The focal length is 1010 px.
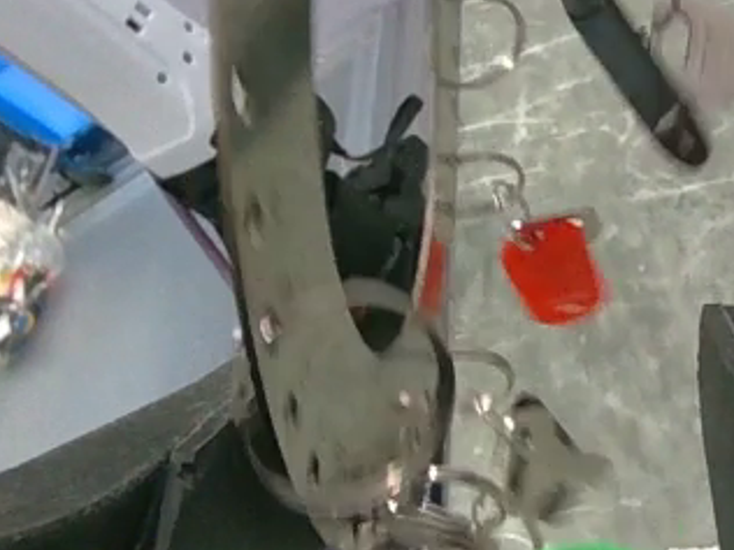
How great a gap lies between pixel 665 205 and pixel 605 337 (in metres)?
0.076

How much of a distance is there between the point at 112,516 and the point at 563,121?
0.533 metres

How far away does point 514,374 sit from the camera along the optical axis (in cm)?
50.2

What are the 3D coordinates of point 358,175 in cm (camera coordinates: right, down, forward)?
(-0.3, -6.6, 67.6)

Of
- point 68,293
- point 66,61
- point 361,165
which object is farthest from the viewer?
point 68,293

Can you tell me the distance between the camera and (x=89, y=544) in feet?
0.242

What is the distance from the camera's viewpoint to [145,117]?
0.508 metres

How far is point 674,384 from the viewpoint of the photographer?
0.429 meters

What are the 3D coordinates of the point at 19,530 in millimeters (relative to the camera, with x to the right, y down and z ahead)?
(-22, 17, 73)

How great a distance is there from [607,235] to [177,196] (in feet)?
0.732

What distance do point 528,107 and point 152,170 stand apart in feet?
0.748

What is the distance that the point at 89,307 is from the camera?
0.906m

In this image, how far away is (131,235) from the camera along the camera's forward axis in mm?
928

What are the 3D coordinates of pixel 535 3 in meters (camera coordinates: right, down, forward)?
(0.116, -0.188, 0.680)

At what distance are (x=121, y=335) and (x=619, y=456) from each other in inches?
19.59

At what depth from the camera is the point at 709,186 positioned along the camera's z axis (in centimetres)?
47.2

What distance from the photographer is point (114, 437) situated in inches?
3.98

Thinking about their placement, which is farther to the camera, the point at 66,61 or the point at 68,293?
the point at 68,293

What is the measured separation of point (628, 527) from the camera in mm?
408

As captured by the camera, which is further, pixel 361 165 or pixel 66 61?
pixel 361 165

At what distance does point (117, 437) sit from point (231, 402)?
0.012 m

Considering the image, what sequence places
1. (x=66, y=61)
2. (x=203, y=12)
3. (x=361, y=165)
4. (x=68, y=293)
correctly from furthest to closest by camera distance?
(x=68, y=293)
(x=203, y=12)
(x=361, y=165)
(x=66, y=61)
